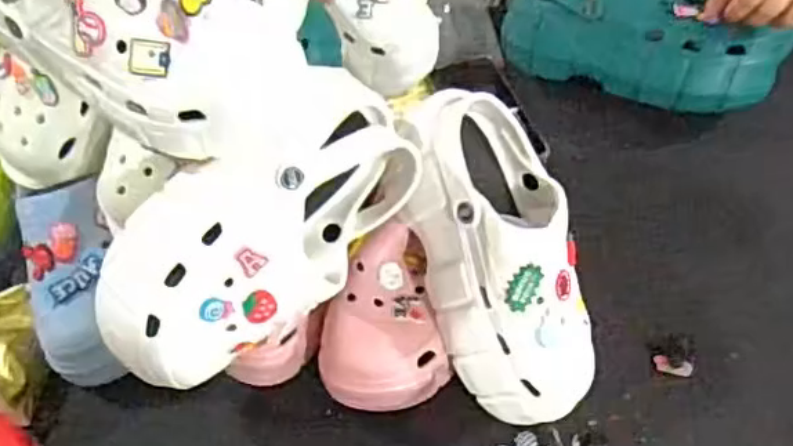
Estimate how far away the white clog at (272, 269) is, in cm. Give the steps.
Endpoints: (102, 337), (413, 144)
Physical span ≈ 27.0 cm
Span in pixels = √((413 − 102)² + (337 − 144)²) = 366 px
Focal length ≈ 790 px
Depth = focal length × physical span / span in pixels = 790 × 27.0 / 366 = 58.3 cm
